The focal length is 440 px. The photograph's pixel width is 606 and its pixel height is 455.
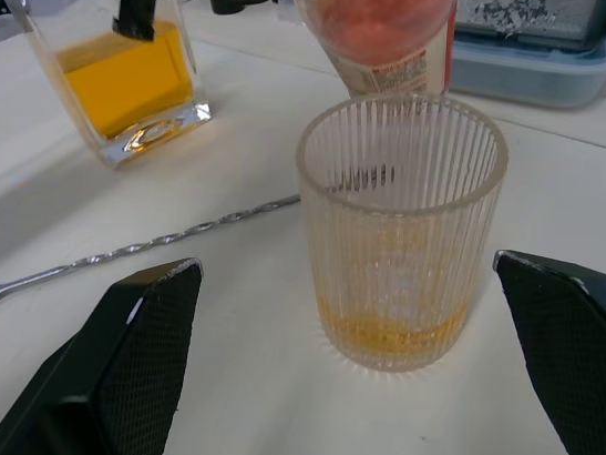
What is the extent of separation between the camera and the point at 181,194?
28.5 cm

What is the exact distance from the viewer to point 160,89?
1.006ft

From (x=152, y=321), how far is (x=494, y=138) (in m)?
0.123

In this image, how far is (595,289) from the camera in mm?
71

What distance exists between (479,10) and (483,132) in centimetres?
20.3

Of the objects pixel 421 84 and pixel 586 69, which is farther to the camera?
pixel 586 69

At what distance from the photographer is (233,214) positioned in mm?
261

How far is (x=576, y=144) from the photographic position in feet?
0.917

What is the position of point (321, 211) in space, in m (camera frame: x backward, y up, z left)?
(-0.141, 0.005, -0.006)

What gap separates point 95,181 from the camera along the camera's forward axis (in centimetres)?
30.6

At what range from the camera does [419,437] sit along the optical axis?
0.543ft

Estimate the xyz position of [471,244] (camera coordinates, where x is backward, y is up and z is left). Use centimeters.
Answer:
(-13.7, -0.5, -5.3)

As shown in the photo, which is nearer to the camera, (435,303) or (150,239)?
(435,303)

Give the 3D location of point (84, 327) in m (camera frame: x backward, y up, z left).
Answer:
(-0.066, -0.015, 0.033)

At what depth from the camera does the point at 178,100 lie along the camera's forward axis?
32.0cm

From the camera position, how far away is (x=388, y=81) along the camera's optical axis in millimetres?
188

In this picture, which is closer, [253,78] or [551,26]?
[551,26]

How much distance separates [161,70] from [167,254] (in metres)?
0.136

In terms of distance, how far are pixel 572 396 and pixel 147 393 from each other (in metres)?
0.072

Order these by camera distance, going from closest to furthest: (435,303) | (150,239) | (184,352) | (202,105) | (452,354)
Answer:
(184,352) → (435,303) → (452,354) → (150,239) → (202,105)

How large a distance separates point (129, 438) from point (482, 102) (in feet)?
1.059

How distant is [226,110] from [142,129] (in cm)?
7.4

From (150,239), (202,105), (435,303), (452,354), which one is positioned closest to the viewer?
(435,303)
